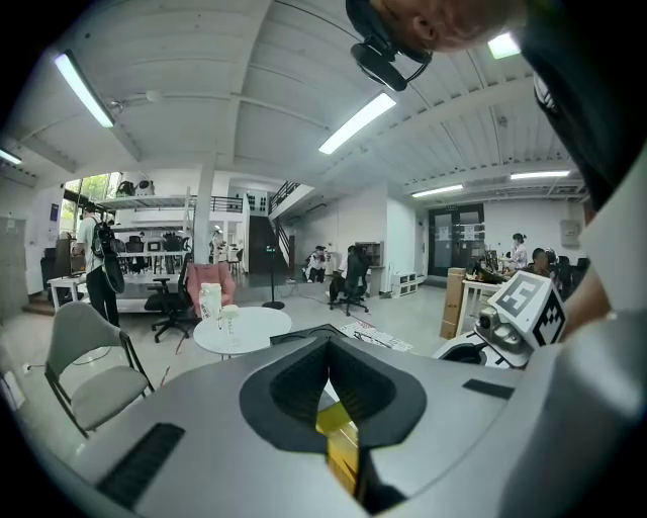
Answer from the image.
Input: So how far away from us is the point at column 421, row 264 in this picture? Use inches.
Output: 180.4 inches
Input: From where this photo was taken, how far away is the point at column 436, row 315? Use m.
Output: 2.297 metres
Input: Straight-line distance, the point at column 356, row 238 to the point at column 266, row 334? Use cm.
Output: 380.3 centimetres
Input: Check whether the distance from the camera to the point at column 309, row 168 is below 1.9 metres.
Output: No
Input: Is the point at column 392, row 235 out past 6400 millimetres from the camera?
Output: No
